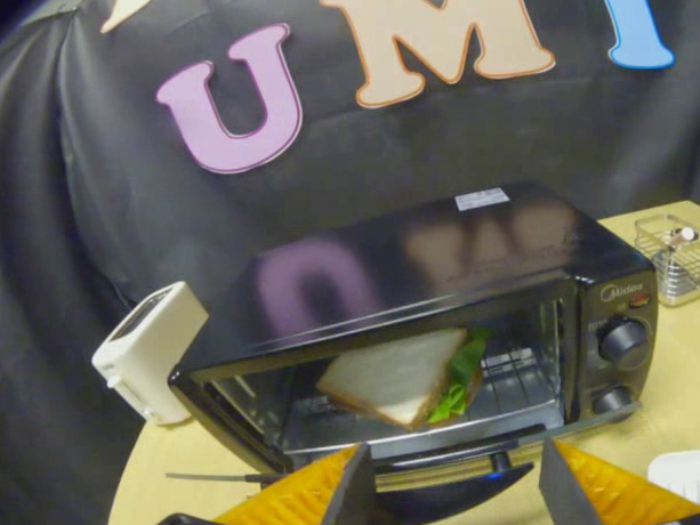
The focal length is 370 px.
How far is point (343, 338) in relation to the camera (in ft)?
0.659

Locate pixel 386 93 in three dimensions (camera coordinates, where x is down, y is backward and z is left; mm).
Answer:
(-331, -578, -41)

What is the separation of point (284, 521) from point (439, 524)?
0.236 m

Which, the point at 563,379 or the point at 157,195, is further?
the point at 157,195

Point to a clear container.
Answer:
(676, 256)

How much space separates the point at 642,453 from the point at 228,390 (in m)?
0.341

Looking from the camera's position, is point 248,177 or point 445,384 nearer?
point 445,384

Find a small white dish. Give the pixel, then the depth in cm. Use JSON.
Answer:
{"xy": [692, 476], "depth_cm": 14.2}

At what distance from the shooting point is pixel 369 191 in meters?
0.682

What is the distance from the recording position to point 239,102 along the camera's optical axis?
2.050 feet

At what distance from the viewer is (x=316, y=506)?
0.289 feet

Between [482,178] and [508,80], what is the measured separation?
0.216 meters

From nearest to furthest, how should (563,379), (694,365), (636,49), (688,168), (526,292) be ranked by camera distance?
(526,292), (563,379), (694,365), (636,49), (688,168)

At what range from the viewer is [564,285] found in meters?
0.180

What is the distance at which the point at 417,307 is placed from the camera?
200mm

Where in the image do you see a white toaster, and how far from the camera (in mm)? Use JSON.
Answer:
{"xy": [150, 349], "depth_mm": 481}

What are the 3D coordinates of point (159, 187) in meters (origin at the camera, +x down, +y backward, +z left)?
(-0.193, -0.729, 0.428)

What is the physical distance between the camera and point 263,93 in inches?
23.97

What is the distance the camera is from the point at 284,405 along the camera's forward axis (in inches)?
12.16

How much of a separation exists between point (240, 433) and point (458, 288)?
19.6cm

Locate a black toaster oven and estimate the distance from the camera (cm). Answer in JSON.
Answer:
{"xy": [449, 256], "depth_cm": 24.7}
